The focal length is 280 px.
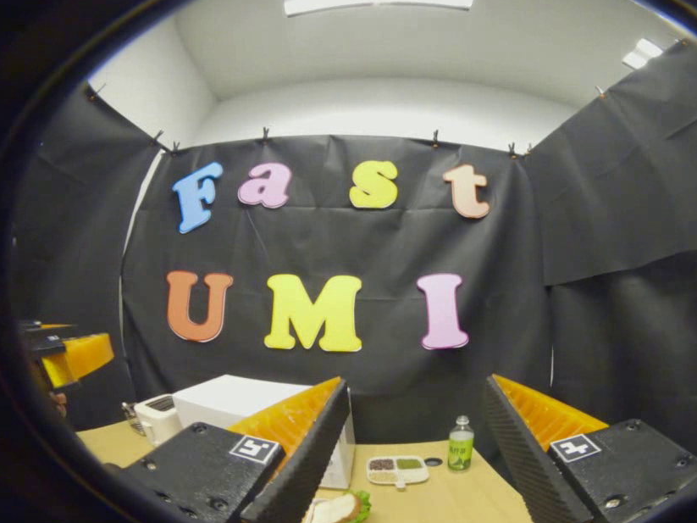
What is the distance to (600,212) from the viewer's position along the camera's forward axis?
0.544m

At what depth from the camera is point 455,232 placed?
0.954m

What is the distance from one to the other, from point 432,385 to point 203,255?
1.003 m

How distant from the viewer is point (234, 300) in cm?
94.2

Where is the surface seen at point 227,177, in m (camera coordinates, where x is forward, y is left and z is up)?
(1.028, 0.534, 0.399)

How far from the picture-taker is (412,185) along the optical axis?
1.032 m

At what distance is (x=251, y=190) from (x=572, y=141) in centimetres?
127.6

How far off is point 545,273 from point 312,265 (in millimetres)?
869

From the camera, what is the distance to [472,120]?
1434 mm

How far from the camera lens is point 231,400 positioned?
0.569 m

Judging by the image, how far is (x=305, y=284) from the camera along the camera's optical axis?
96.2 cm

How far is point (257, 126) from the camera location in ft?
4.787

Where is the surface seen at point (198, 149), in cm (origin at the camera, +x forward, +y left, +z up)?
(100.2, 71.8, 57.0)

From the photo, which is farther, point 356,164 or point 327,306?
point 356,164

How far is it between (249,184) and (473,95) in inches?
67.98

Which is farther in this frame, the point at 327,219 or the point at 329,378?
the point at 327,219

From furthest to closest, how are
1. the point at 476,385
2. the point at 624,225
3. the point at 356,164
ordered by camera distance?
the point at 356,164, the point at 476,385, the point at 624,225
